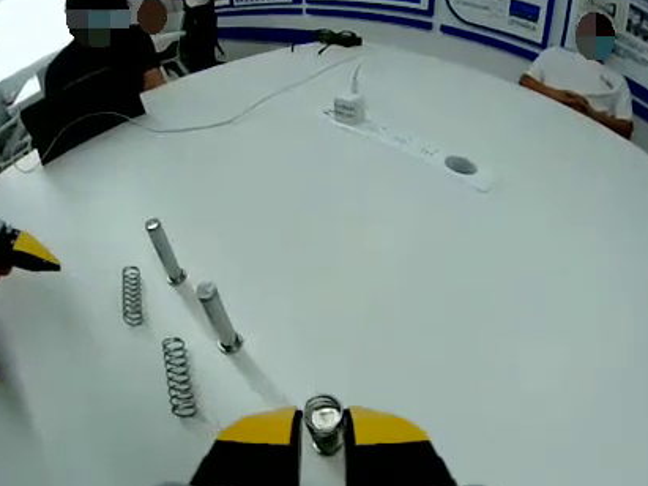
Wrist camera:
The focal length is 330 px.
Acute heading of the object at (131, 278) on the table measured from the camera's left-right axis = 68°
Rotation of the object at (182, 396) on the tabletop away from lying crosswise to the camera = 68°
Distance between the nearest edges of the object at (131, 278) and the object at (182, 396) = 1.1 inches
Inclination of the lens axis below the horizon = 44°
